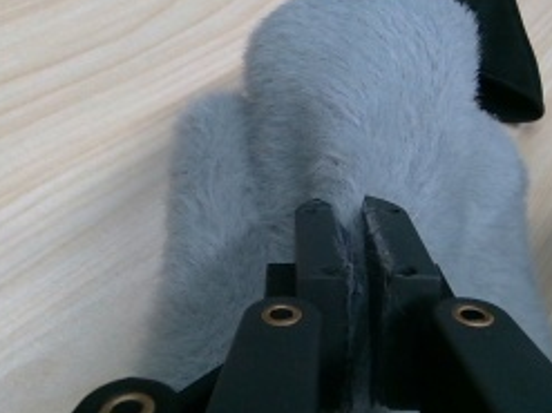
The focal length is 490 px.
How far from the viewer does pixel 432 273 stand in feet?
0.26

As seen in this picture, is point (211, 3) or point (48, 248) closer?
point (48, 248)

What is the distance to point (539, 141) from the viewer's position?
27.2 cm

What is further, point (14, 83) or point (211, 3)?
point (211, 3)

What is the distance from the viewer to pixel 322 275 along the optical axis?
3.18 inches

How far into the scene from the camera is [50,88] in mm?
225

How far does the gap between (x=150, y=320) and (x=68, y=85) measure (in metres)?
0.12

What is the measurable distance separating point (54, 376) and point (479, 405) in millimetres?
153

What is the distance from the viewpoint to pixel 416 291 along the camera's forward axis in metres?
0.08

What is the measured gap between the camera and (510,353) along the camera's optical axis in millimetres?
61

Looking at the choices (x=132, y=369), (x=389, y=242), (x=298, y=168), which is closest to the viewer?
(x=389, y=242)

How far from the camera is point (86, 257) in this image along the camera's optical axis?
189mm

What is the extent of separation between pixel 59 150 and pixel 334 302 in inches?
6.65

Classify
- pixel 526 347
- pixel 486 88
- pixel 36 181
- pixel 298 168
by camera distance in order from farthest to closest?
1. pixel 486 88
2. pixel 36 181
3. pixel 298 168
4. pixel 526 347

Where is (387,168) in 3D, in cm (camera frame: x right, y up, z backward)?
(3.2, 1.1, -13.8)

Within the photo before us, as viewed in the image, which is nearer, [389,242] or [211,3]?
[389,242]

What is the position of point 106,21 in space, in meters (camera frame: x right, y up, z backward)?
(-0.086, 0.094, -0.251)

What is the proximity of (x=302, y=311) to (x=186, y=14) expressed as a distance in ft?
0.76

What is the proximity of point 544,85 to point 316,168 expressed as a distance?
0.23 meters

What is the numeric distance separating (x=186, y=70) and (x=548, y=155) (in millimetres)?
206

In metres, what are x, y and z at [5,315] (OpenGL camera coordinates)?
(-0.094, -0.038, -0.174)

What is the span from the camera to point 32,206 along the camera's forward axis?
0.20m

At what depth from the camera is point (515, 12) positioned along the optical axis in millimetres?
299
